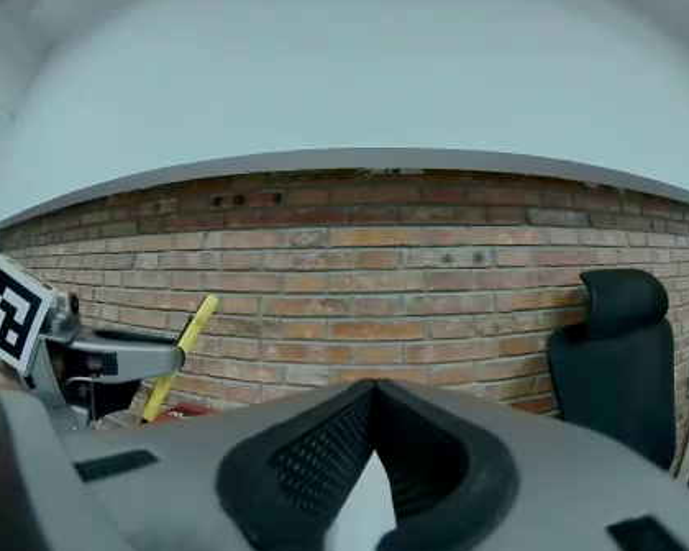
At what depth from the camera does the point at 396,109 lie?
0.478 meters

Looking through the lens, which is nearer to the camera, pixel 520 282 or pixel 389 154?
pixel 389 154

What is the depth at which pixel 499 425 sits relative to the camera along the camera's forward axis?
63 mm

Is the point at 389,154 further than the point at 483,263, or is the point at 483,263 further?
the point at 483,263

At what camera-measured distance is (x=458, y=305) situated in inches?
22.09

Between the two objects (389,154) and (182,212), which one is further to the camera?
(182,212)

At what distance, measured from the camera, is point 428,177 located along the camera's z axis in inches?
23.14

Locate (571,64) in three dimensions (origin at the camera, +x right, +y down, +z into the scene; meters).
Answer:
(0.685, -0.649, 0.413)

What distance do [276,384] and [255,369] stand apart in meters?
0.066

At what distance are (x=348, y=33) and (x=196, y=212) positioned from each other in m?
0.672

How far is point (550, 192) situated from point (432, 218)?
37.5 cm

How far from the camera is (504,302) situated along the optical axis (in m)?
0.544

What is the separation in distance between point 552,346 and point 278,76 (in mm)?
938

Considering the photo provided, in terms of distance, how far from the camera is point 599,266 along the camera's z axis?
50.1 cm

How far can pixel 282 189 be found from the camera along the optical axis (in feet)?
2.098

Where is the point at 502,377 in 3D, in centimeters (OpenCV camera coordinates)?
(38.9, 26.9, 53.2)

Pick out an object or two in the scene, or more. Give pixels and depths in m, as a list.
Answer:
- knife (202, 320): 0.240 m

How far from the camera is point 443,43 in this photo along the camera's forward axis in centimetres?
47.4
